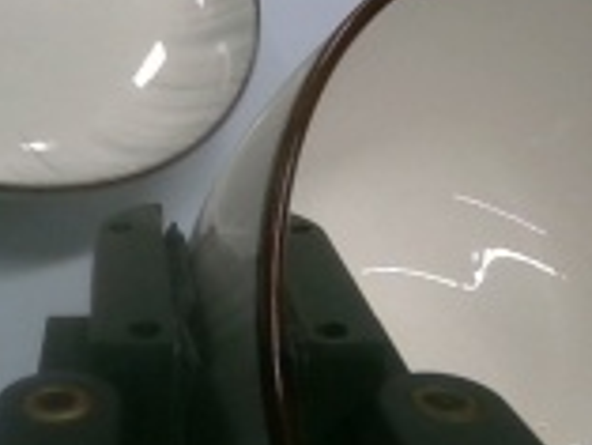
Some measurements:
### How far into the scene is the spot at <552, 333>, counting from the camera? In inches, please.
From where the picture was taken, the spot at <552, 333> is about 7.3 in away.

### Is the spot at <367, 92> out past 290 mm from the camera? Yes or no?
No.

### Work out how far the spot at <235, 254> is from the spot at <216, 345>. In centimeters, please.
Straight-line distance, the spot at <235, 254> to the spot at <216, 345>: 1.0 cm.

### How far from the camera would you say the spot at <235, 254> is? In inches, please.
The spot at <235, 254> sits 3.4 in from the camera.

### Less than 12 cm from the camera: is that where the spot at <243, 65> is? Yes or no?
No.

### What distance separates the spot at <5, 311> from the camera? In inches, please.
The camera sees the spot at <5, 311> at a depth of 7.3 in.

